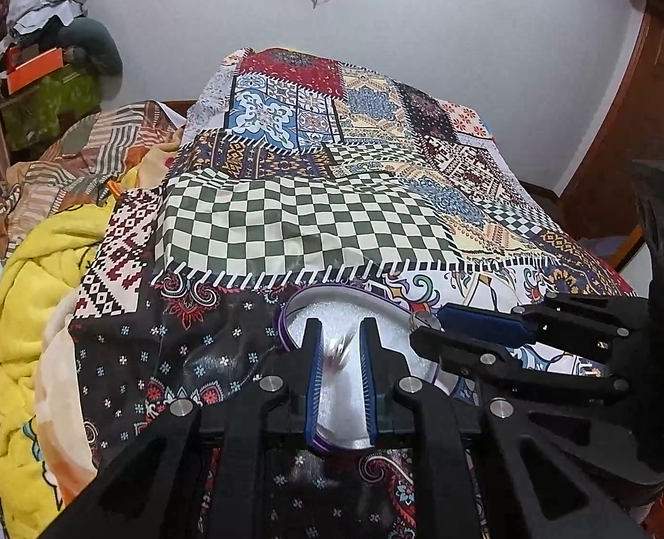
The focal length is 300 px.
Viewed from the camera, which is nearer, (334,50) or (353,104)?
(353,104)

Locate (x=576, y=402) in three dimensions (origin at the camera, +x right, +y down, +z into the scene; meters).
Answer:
(0.088, 0.050, 0.072)

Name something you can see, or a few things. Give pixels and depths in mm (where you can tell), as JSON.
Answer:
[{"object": "wooden door", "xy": [655, 87]}, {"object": "yellow blanket", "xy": [29, 280]}, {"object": "heart-shaped box", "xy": [286, 314], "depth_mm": 163}]

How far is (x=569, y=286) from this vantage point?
25.0 centimetres

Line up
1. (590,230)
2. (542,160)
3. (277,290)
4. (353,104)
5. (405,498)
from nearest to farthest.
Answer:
1. (405,498)
2. (277,290)
3. (353,104)
4. (590,230)
5. (542,160)

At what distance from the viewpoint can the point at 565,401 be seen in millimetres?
75

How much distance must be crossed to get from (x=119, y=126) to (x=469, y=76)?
1.580 m

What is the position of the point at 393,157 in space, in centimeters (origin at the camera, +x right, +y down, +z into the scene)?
(9.7, -17.7, 43.9)

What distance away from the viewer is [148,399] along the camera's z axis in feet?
0.425

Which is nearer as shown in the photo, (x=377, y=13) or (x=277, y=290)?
(x=277, y=290)

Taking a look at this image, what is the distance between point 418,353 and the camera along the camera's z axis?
14.7 centimetres

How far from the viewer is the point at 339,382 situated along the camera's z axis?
6.21 inches

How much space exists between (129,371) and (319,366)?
141 millimetres

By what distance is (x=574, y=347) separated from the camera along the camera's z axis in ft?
0.357

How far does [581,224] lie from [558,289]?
1.985m

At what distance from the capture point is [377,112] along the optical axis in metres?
0.579

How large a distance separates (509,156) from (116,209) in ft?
6.790

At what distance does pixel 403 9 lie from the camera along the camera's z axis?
36.22 inches
